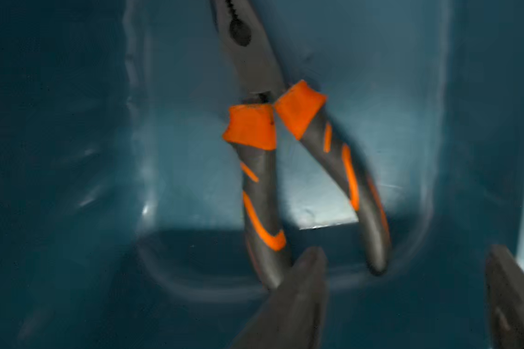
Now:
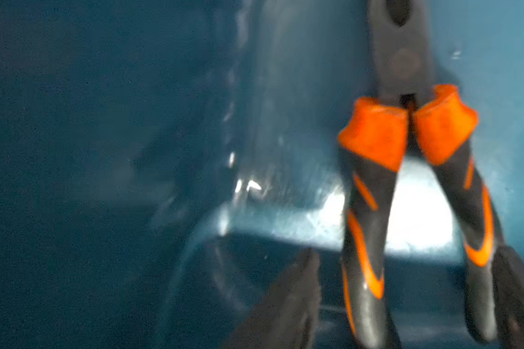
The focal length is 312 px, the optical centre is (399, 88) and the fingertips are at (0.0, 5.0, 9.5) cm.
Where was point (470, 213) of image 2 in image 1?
[335, 172]
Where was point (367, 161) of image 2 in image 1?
[241, 146]
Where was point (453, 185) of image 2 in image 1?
[318, 152]
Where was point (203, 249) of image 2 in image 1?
[138, 246]
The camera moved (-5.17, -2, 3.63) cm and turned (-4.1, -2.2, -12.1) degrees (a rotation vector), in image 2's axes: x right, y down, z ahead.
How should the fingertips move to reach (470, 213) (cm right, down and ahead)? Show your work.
In image 1: (335, 172)
Lens distortion: small
Corrected for the turn = (335, 172) rotated by (4.1, 2.2, 12.1) degrees = (335, 134)
Disparity in x = 335 - 470 = -135 px
Pixels from centre = 335 - 399 = -64 px
Depth = (focal length × move right - pixels from centre × move ahead) / disparity = (312 × (-5.17) - (-64) × 3.63) / (-135) = (-1613.04 - (-232.32)) / (-135) = -1380.72 / (-135) = 10.2 cm
Right of the camera ≈ 2.3 cm
Down from the camera ≈ 3.8 cm
From the fingertips = (right, down, depth) - fingertips = (2.3, 3.8, 10.2) - (0.0, 5.0, 9.5) = (2.3, -1.2, 0.7) cm
Between the fingers? maybe
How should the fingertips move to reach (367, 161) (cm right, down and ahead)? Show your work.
In image 1: (241, 146)
Lens distortion: small
Corrected for the turn = (241, 146) rotated by (4.1, 2.2, 12.1) degrees = (251, 90)
Disparity in x = 251 - 367 = -116 px
Pixels from centre = 251 - 399 = -148 px
Depth = (focal length × move right - pixels from centre × move ahead) / disparity = (312 × (-5.17) - (-148) × 3.63) / (-116) = (-1613.04 - (-537.24)) / (-116) = -1075.8 / (-116) = 9.3 cm
Right of the camera ≈ -0.9 cm
Down from the camera ≈ 2.0 cm
From the fingertips = (right, down, depth) - fingertips = (-0.9, 2.0, 9.3) - (0.0, 5.0, 9.5) = (-0.9, -3.0, -0.2) cm
Between the fingers? no
